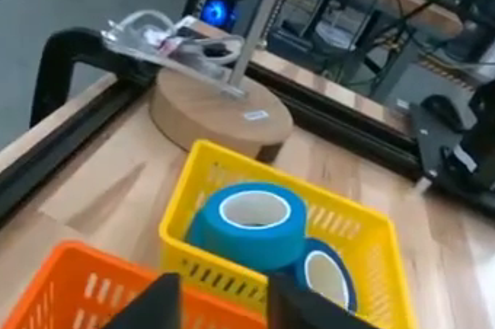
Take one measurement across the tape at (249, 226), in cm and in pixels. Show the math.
Actual span ≈ 6.4 cm
Edge pixels: (205, 203), (304, 242)
Span in the image = √((304 - 205)² + (242 - 203)²) = 106 px
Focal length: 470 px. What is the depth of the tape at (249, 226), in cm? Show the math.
Depth = focal length · actual span / span in the image = 470 · 6.4 / 106 = 28.4 cm
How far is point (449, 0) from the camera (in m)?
1.60
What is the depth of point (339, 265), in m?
0.31
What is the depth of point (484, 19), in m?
1.57
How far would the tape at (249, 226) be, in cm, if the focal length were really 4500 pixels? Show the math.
Depth = focal length · actual span / span in the image = 4500 · 6.4 / 106 = 271.7 cm
